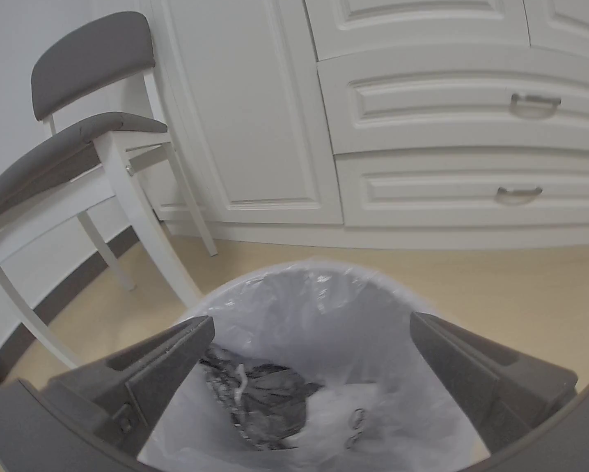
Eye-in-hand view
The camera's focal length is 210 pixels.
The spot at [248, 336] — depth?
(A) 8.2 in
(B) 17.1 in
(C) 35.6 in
A

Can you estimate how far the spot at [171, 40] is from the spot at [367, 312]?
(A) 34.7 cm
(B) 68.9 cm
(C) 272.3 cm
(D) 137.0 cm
B

